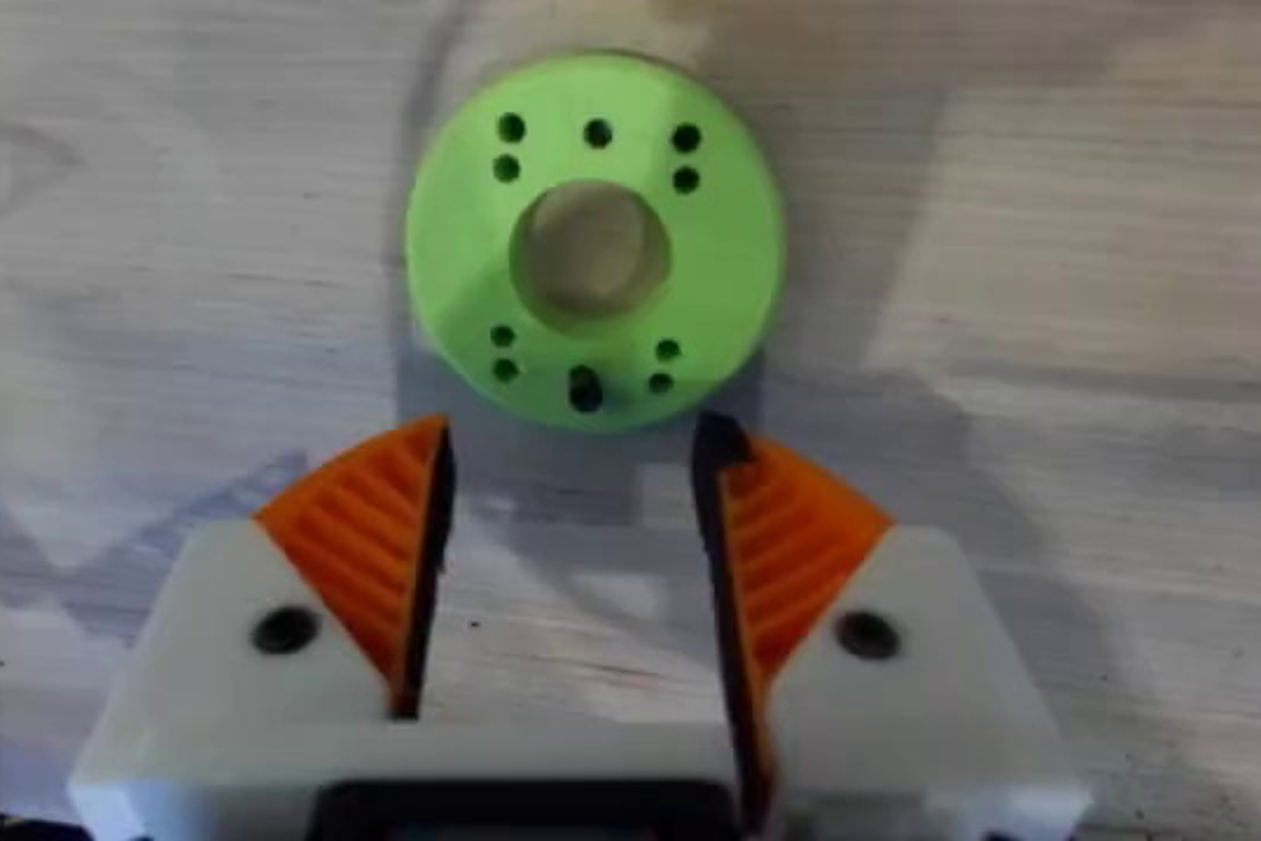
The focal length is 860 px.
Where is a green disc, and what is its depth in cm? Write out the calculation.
Pixel: (596, 360)
Endpoints: (407, 242), (781, 242)
Span in pixels = 781 - 407 = 374 px
Physical span ≈ 8.6 cm
Distance = focal length · physical span / span in pixels = 860 · 8.6 / 374 = 19.8 cm
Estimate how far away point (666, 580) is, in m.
0.251
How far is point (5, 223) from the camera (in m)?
0.233
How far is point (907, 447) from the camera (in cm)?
22.5
